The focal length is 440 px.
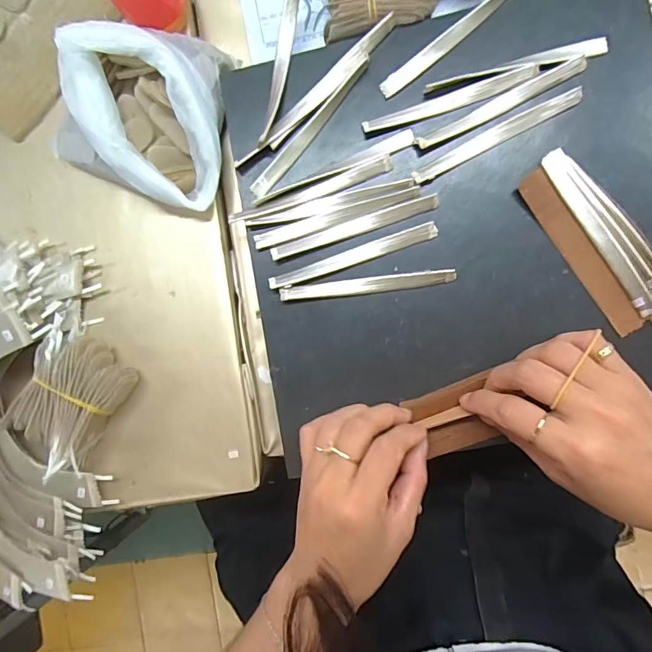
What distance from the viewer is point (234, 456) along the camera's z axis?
1.111 feet

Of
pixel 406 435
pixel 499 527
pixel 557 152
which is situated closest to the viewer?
pixel 406 435

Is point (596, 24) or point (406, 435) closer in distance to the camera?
point (406, 435)

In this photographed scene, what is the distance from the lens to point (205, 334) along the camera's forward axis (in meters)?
0.34

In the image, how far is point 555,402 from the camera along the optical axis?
24.3 cm

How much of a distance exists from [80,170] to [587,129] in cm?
37.6

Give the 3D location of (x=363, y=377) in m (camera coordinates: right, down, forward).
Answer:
(0.027, 0.037, 0.314)

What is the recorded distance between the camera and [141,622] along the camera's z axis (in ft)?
3.62

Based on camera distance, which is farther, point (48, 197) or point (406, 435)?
point (48, 197)

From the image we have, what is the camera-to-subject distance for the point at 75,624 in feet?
3.53

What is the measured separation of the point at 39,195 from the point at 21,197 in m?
0.01

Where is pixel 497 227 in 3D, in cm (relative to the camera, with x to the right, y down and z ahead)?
(11.9, -6.9, 30.4)

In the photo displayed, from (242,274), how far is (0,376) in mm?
204

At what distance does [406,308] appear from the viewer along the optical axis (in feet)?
1.02

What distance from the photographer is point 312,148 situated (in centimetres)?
31.9

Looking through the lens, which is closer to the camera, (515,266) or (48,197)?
(515,266)

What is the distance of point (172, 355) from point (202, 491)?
0.11 metres

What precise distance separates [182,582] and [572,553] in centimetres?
102.1

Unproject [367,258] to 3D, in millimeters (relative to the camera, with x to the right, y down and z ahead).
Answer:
(29, -48, 310)

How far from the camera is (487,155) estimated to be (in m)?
0.30

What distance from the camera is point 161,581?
1.09 metres

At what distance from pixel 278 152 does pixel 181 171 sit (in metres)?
0.07

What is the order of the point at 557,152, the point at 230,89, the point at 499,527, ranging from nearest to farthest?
the point at 557,152, the point at 230,89, the point at 499,527
